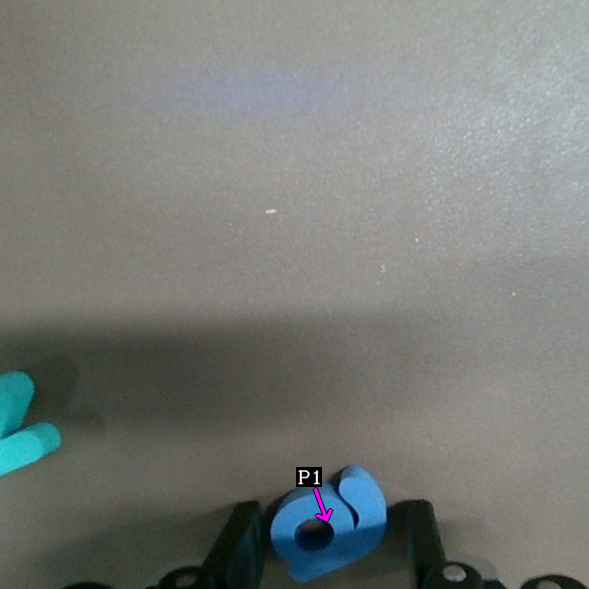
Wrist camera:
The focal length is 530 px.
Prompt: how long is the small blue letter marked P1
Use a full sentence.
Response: End to end, the small blue letter marked P1 spans about 3.5 centimetres.

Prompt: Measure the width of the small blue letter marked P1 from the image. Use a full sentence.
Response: The span of the small blue letter marked P1 from edge to edge is 2.5 centimetres.

